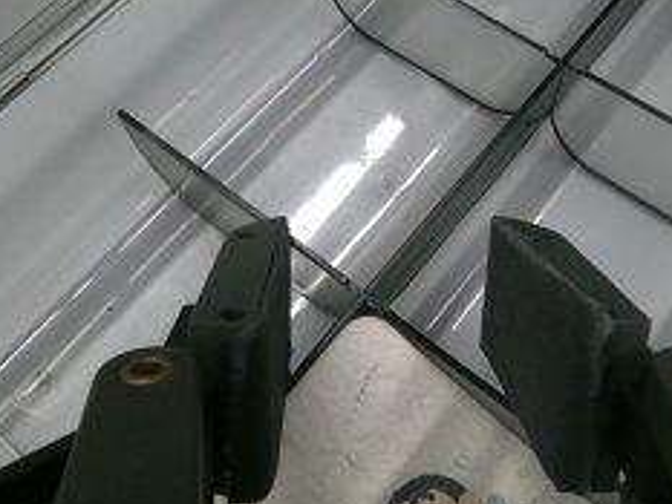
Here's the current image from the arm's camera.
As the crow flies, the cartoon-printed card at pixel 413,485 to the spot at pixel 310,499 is 16 millimeters.
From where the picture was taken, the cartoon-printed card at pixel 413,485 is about 92 millimeters away.
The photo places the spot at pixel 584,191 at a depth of 133 millimeters.
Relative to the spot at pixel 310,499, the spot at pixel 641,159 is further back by 44 millimeters.
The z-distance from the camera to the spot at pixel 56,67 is 157 millimeters.
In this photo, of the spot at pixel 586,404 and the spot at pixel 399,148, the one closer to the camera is the spot at pixel 586,404.
